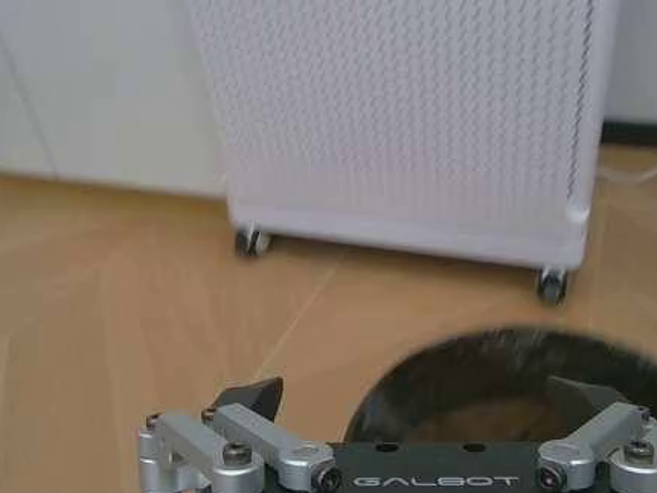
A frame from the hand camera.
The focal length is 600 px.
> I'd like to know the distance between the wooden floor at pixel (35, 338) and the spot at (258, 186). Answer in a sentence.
It's about 39.6 cm.
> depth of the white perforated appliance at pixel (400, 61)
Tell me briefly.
About 73.7 cm.
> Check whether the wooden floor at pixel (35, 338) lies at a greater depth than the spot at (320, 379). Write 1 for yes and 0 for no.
1
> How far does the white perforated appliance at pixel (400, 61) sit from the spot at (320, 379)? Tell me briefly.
Roughly 41.2 cm in a straight line.
